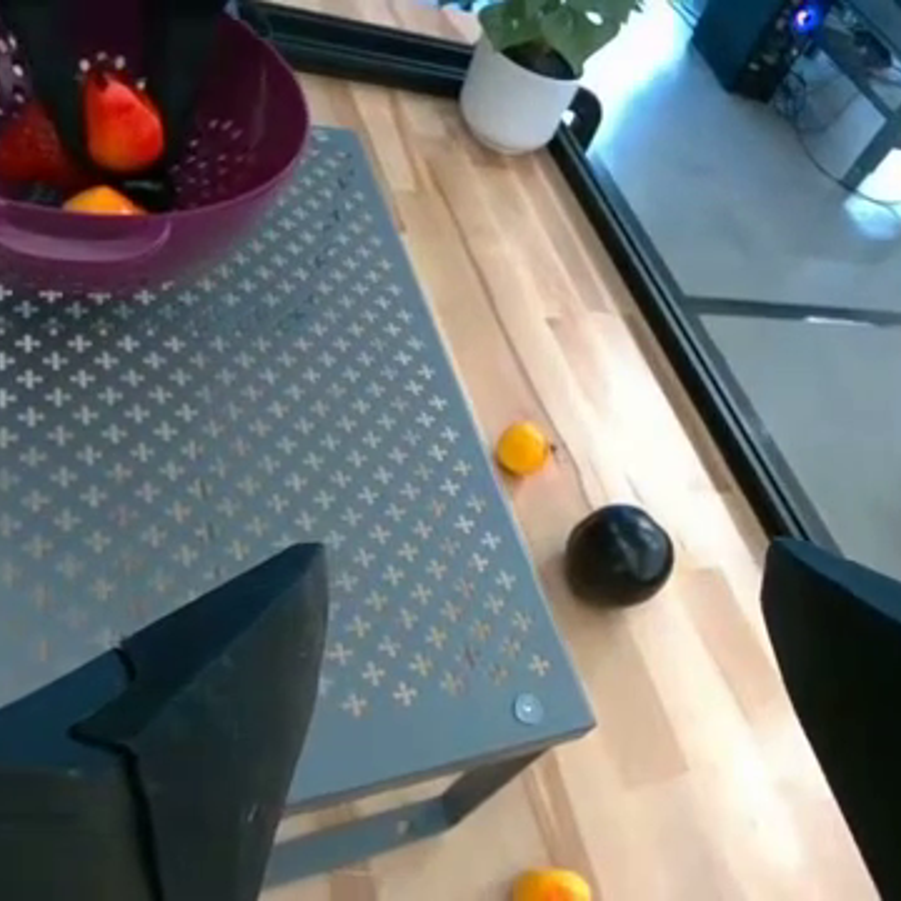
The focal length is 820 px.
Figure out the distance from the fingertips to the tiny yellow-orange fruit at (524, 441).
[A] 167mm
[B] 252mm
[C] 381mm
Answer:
C
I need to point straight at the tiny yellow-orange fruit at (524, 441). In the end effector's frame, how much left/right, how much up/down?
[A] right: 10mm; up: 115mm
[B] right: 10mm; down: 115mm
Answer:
B
